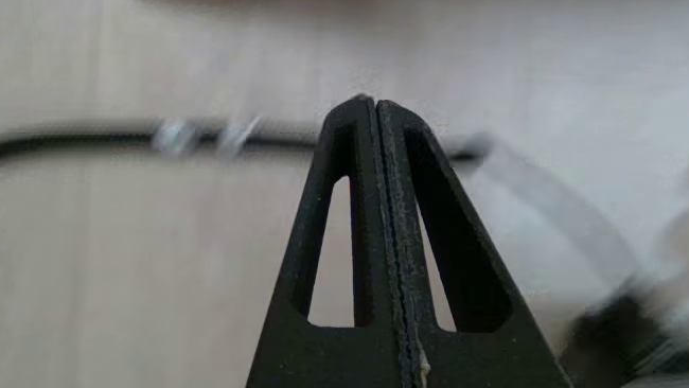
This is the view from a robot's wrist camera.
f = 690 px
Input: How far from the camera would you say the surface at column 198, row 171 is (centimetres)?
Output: 63.9 cm
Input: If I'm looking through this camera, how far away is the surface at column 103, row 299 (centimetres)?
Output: 62.8 cm
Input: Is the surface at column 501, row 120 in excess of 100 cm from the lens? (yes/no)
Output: No
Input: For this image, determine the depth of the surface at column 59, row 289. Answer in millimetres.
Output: 623 mm
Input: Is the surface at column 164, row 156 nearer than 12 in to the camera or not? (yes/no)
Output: No
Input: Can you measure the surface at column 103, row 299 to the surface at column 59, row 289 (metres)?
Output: 0.040 m
